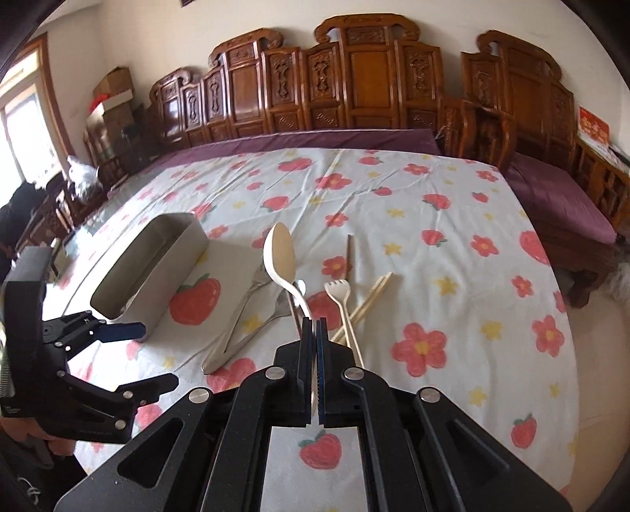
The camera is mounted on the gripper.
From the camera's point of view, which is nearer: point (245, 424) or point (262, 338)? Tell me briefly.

Point (245, 424), it seems.

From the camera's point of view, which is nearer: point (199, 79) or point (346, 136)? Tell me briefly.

Point (346, 136), it seems.

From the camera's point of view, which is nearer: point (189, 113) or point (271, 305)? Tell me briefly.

Point (271, 305), it seems.

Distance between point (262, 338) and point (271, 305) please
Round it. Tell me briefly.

I get 0.04 m.

